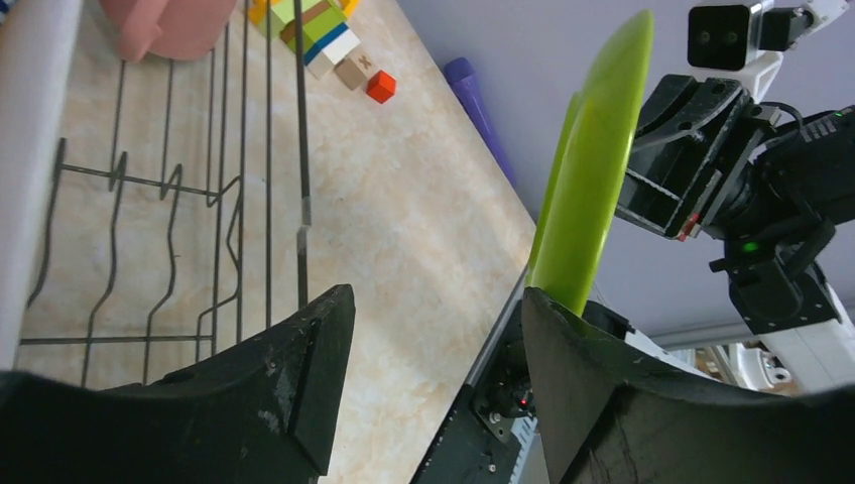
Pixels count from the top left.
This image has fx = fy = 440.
Of two statements, 'the dish rack seen at <146, 333> is left of the centre' and 'the dish rack seen at <146, 333> is right of the centre', which is false, the second or the first?
a: the first b: the second
=> b
Is the part of the lime-green plate seen at <598, 131> lost if only the right half of the frame is kept?
a: yes b: no
=> b
